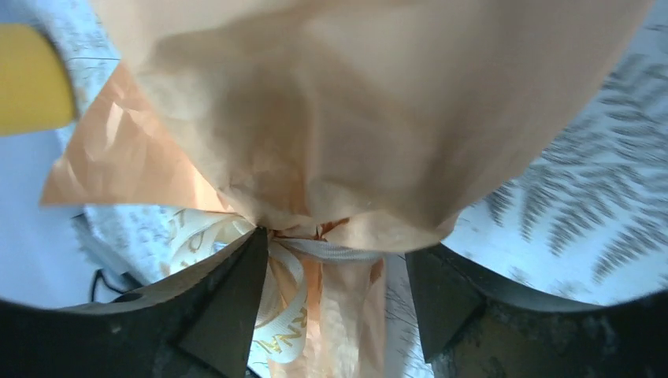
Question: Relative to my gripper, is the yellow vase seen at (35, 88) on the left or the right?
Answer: left

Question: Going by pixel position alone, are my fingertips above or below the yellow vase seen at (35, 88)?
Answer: below

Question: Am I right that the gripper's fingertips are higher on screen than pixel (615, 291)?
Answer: yes

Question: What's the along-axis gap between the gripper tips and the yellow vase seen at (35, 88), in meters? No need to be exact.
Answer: 0.24

